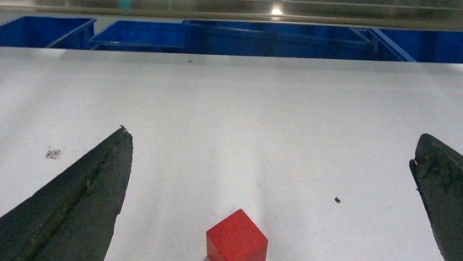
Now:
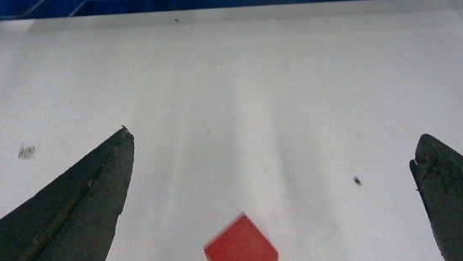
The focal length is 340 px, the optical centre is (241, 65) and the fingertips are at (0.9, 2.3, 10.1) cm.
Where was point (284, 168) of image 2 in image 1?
[275, 184]
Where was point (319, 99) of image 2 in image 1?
[308, 133]
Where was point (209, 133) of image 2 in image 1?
[213, 152]
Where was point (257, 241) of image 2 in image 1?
[251, 226]
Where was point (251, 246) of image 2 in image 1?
[247, 233]
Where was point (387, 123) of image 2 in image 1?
[367, 158]
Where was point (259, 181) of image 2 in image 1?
[252, 192]
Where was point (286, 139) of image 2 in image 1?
[277, 162]
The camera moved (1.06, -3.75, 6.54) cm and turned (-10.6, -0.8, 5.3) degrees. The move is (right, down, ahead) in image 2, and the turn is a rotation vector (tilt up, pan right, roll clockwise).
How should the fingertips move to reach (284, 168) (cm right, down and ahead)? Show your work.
Match in image 1: (275, 184)
Lens distortion: small
With the camera's turn undone = (275, 184) rotated by (10.6, 0.8, -5.3) degrees = (286, 114)
Parallax in y = 114 - 168 = -54 px
Pixels from centre = 114 - 65 = 49 px
Depth = (focal length × move down - pixels from centre × move ahead) / parallax = (340 × (-3.75) - 49 × 6.54) / (-54) = (-1275 - 320.46) / (-54) = -1595.46 / (-54) = 29.5 cm
Right of the camera = (x - centre x) × depth / focal length = (284 - 241) × 29.5 / 340 = 3.7 cm
Down from the camera = (y - centre y) × depth / focal length = (168 - 65) × 29.5 / 340 = 8.9 cm
From the fingertips = (right, down, depth) - fingertips = (3.7, 8.9, 29.5) - (0.9, 2.3, 10.1) = (2.8, 6.6, 19.4) cm
Is that point where the fingertips would close? no
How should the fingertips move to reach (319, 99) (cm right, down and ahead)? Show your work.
Match in image 1: (308, 133)
Lens distortion: small
With the camera's turn undone = (308, 133) rotated by (10.6, 0.8, -5.3) degrees = (315, 63)
Parallax in y = 63 - 99 = -36 px
Pixels from centre = 63 - 65 = -2 px
Depth = (focal length × move down - pixels from centre × move ahead) / parallax = (340 × (-3.75) - (-2) × 6.54) / (-36) = (-1275 - (-13.08)) / (-36) = -1261.92 / (-36) = 35.1 cm
Right of the camera = (x - centre x) × depth / focal length = (319 - 241) × 35.1 / 340 = 8.1 cm
Down from the camera = (y - centre y) × depth / focal length = (99 - 65) × 35.1 / 340 = 3.5 cm
From the fingertips = (right, down, depth) - fingertips = (8.1, 3.5, 35.1) - (0.9, 2.3, 10.1) = (7.2, 1.2, 25.0) cm
Is that point where the fingertips would close? no
